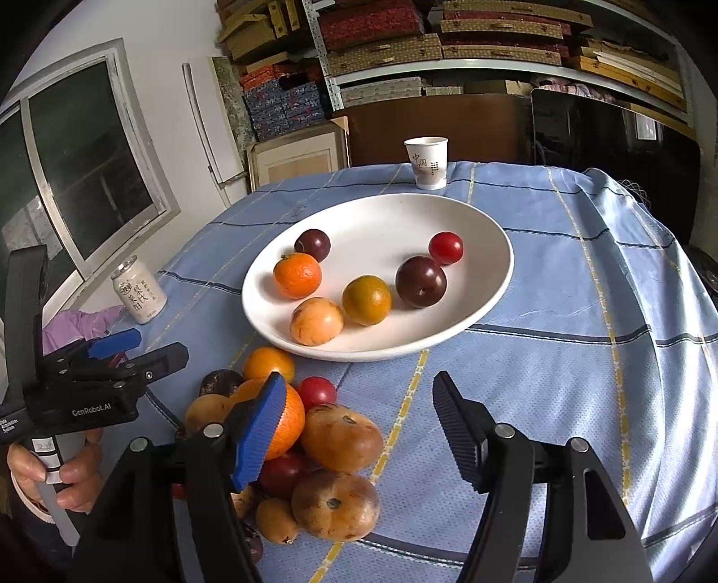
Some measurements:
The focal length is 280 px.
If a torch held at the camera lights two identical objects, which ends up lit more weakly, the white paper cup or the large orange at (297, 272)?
the white paper cup
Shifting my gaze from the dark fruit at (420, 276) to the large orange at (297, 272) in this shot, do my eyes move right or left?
left
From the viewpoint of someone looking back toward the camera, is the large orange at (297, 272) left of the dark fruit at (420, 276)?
no
